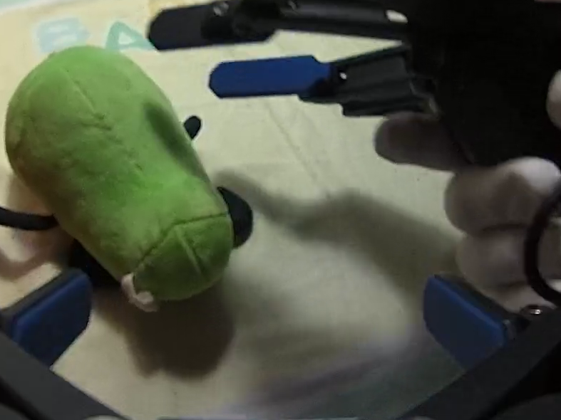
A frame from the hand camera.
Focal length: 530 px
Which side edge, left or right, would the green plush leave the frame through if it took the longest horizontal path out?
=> Right
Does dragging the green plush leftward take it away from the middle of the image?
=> Yes
